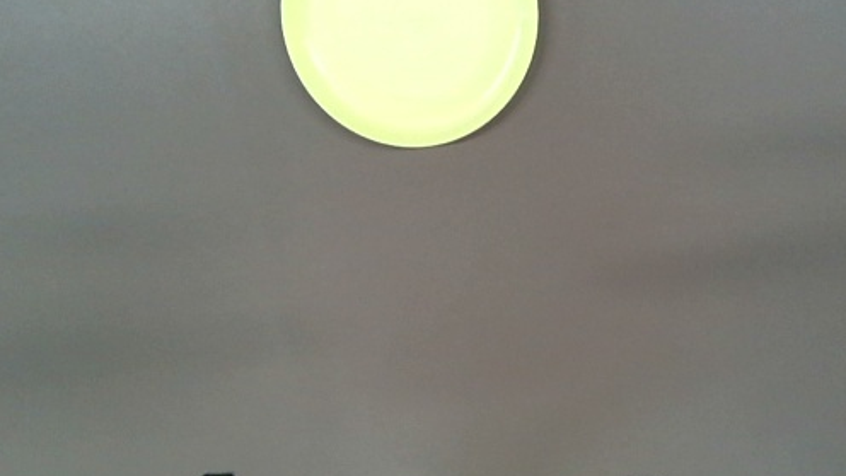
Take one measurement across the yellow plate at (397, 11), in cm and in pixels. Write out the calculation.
Real size ≈ 18.3 cm
Endpoints: (282, 11), (536, 11)
Apparent size = 536 − 282 = 254 px
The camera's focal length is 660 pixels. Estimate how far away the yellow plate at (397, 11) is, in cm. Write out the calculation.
Distance = focal length × real size / apparent size = 660 × 18.3 / 254 = 47.6 cm
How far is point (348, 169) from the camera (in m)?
0.523
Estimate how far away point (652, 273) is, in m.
0.548
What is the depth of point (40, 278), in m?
0.554
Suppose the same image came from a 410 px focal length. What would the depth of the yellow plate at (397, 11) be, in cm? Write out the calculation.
Distance = focal length × real size / apparent size = 410 × 18.3 / 254 = 29.5 cm
